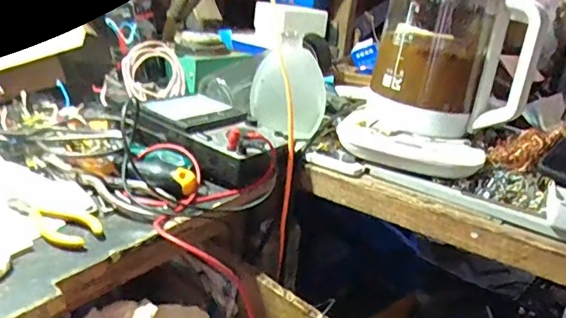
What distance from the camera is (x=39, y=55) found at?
0.64 m

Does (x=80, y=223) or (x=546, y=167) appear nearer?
(x=80, y=223)

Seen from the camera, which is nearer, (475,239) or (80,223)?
(80,223)

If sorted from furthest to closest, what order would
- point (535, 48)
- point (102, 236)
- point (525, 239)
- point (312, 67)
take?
point (312, 67), point (535, 48), point (525, 239), point (102, 236)

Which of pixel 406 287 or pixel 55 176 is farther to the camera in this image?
pixel 406 287

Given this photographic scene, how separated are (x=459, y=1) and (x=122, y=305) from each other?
46.5cm

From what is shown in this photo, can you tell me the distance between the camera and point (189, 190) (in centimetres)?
48.7

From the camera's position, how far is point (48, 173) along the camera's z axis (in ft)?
1.64

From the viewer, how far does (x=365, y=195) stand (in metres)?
0.55

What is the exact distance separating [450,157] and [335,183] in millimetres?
130

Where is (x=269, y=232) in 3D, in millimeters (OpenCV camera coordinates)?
(-17, 93, 624)

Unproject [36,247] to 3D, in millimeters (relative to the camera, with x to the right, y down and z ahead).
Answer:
(-197, 71, 399)

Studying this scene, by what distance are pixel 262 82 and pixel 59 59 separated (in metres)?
0.28

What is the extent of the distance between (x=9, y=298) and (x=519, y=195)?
0.47 m

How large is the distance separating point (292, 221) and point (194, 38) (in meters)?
0.29

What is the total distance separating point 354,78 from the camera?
0.78 meters

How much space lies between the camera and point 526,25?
20.88 inches

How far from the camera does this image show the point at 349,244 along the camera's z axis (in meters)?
0.85

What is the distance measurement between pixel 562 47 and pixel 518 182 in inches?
65.71

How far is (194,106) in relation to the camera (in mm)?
630

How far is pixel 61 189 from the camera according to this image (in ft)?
1.56

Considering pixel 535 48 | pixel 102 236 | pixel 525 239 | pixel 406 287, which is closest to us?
pixel 102 236

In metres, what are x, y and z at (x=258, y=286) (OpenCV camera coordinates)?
(-0.025, 0.134, 0.522)
